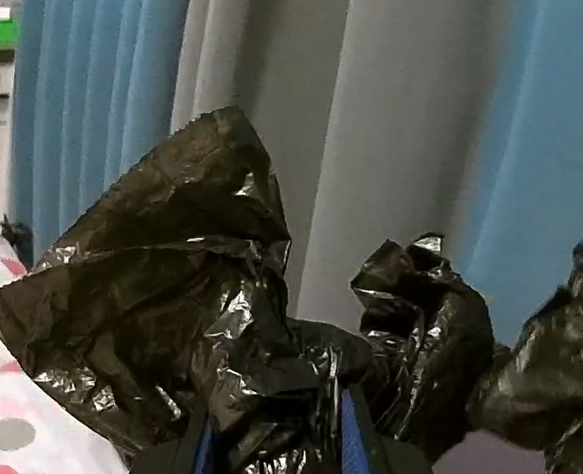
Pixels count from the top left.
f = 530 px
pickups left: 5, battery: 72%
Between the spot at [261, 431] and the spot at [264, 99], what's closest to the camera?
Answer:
the spot at [261, 431]
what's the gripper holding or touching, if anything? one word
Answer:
Bag
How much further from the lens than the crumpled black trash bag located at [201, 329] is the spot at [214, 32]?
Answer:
about 10.0 in
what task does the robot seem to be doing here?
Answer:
It seems to be handling or picking up black plastic bags.
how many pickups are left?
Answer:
There are 5 pickups left.
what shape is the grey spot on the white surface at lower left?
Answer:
The grey spot is roughly round.
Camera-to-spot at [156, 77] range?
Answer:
about 18.7 in
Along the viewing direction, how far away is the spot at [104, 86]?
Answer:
about 24.4 in
